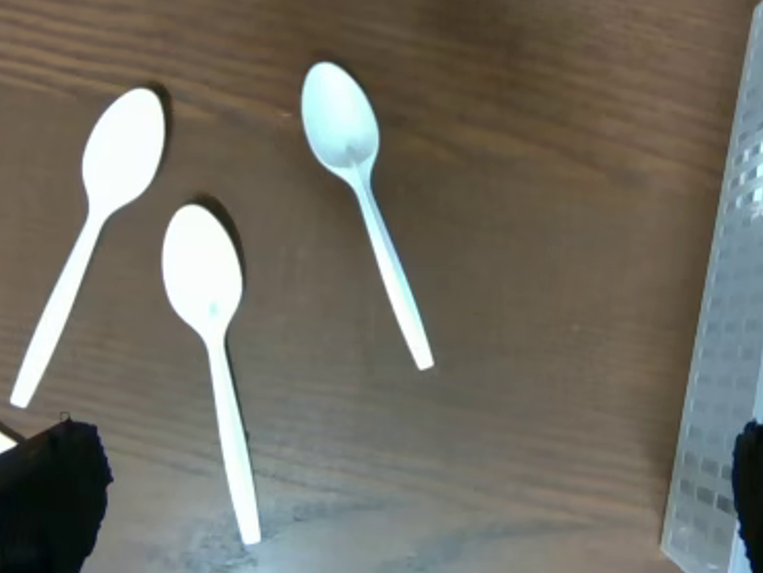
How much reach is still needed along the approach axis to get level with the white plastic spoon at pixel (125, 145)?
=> 257 millimeters
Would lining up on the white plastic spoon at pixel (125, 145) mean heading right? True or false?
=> False
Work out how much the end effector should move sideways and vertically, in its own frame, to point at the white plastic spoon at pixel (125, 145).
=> Left by 149 millimeters and down by 44 millimeters
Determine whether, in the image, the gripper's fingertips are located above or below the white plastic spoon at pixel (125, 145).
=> Below
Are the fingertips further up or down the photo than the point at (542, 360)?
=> Down
